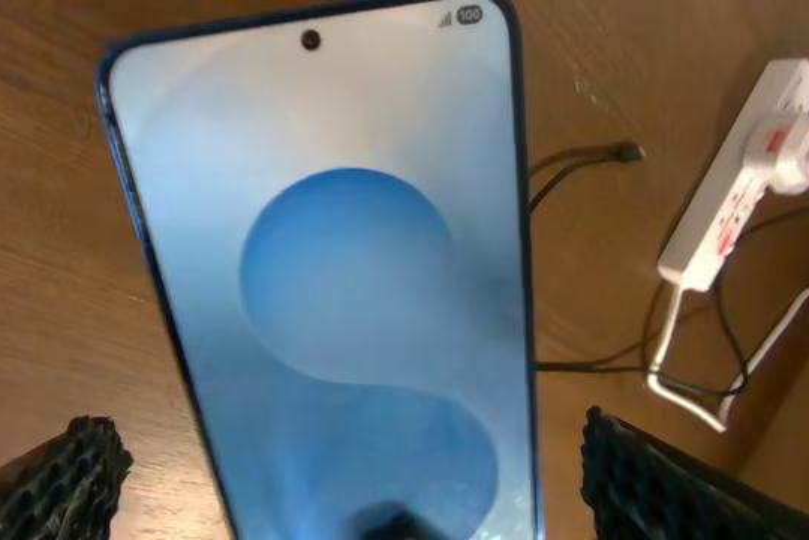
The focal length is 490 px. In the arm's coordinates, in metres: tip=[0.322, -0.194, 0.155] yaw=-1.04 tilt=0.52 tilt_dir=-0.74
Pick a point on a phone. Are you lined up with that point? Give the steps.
Phone: pixel (315, 126)
Going straight down, the gripper lands at: (323, 409)
Offset right in the image ≈ 0.000 m
Offset up in the image ≈ 0.059 m
Image right, in the arm's axes = (cos(yaw), sin(yaw)) = (cos(-1.04), sin(-1.04)) = (0.506, -0.862)
Image up, in the arm's axes = (-sin(yaw), cos(yaw)) = (0.862, 0.506)
Move = offset right × image right + offset up × image up = 0.000 × (0.506, -0.862) + 0.059 × (0.862, 0.506) = (0.051, 0.030) m
Target = tip + move = (0.322, -0.194) + (0.051, 0.030) = (0.373, -0.164) m
Distance to move = √(0.051² + 0.030²) = 0.059 m
Lined up (within 0.02 m)? 0.059 ≥ 0.02, so no
